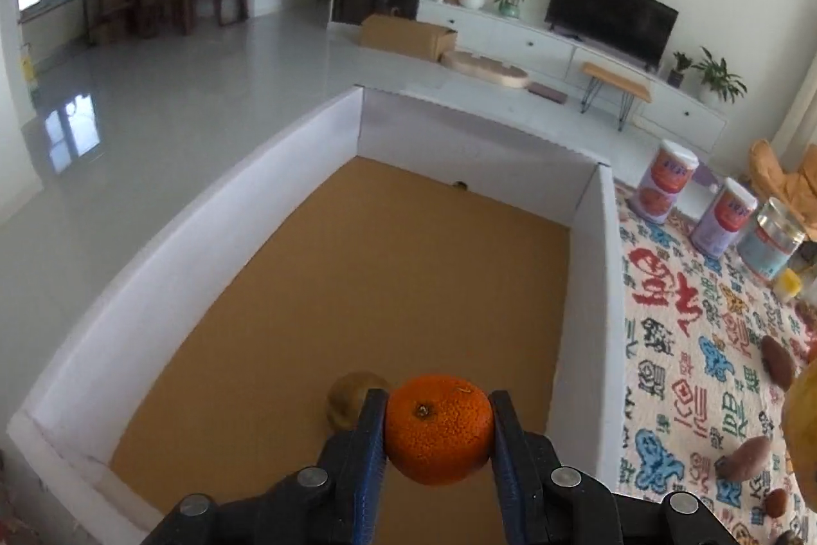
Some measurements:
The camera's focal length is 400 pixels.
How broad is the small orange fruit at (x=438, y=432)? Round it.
The small orange fruit at (x=438, y=432): about 3 centimetres.
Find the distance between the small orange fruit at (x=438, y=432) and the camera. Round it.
The small orange fruit at (x=438, y=432) sits about 10 centimetres away.
